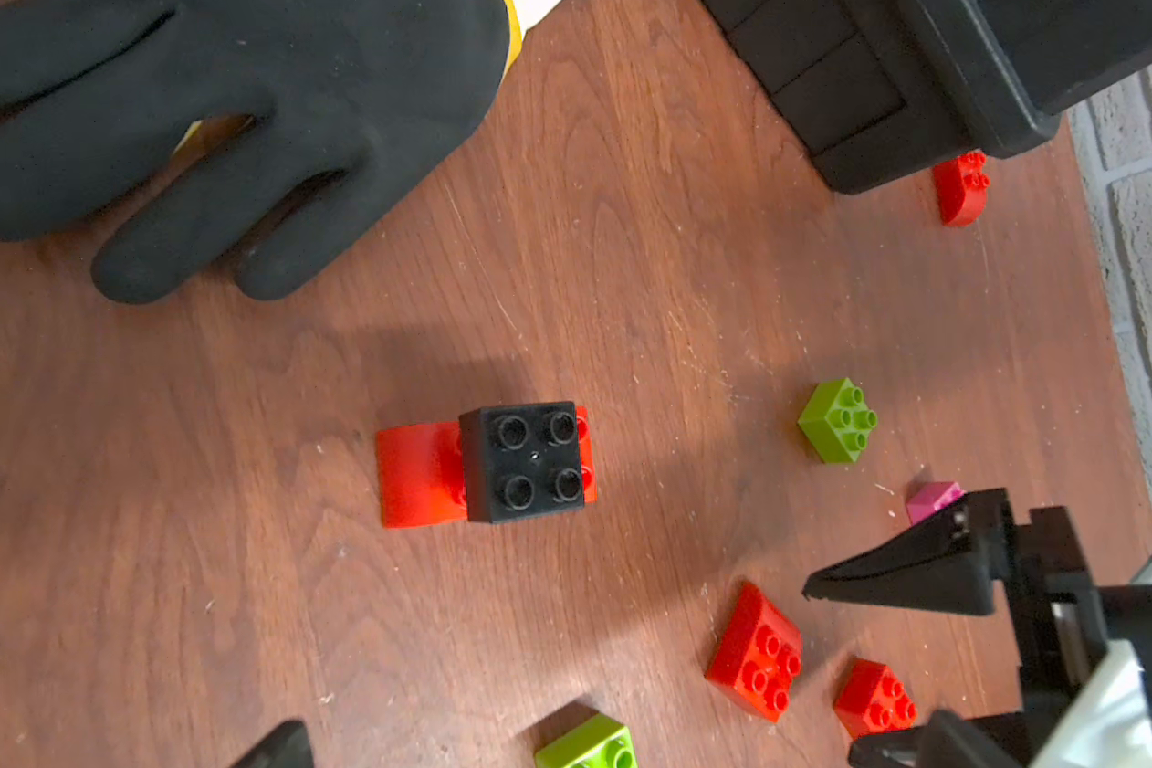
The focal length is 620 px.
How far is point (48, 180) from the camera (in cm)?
15.4
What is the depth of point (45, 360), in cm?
16.7
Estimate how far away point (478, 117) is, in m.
0.231
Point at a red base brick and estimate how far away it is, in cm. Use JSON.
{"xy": [419, 476], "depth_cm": 20.4}
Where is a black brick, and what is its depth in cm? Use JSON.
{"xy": [523, 459], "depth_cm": 18.4}
